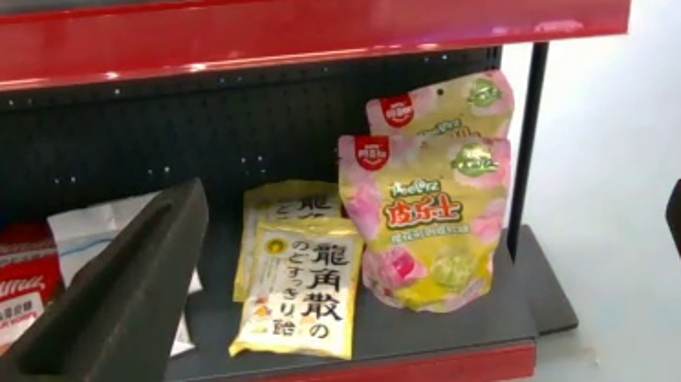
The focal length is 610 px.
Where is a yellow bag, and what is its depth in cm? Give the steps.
Location: (302, 295)
Opposite edges: (251, 283), (356, 294)
Apparent size = √((356 − 251)² + (294 − 283)²) = 106 px
Actual size ≈ 12.3 cm
Depth = focal length × actual size ÷ apparent size = 610 × 12.3 ÷ 106 = 70.8 cm
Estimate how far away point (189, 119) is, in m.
0.767
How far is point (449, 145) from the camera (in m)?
0.606
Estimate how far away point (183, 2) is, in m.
0.338
